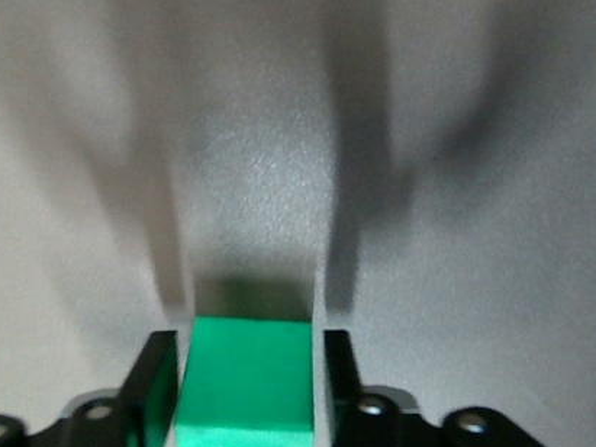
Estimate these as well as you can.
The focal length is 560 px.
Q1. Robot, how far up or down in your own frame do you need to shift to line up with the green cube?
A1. Looks like 0.3 centimeters down.

